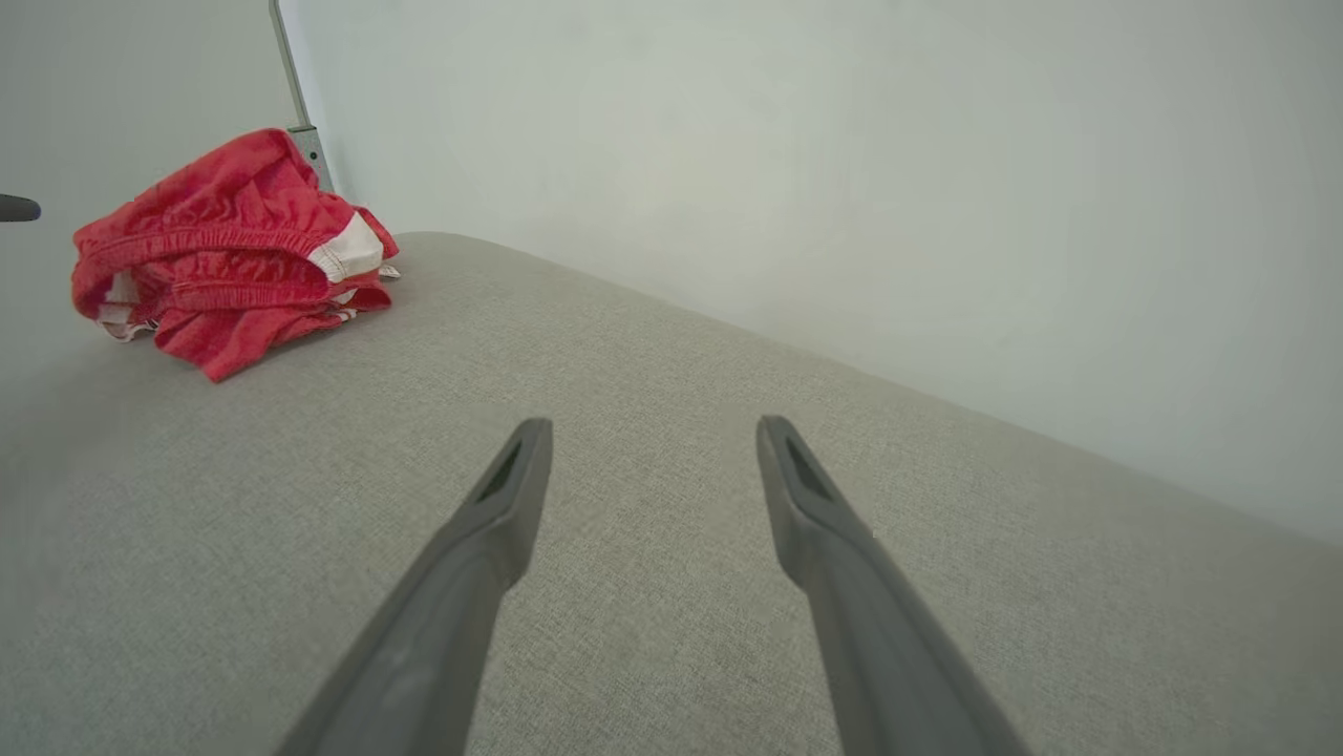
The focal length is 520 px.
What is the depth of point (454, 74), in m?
0.663
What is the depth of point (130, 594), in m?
0.209
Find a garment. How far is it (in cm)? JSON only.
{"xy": [221, 253], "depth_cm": 31.4}
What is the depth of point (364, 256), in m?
0.350
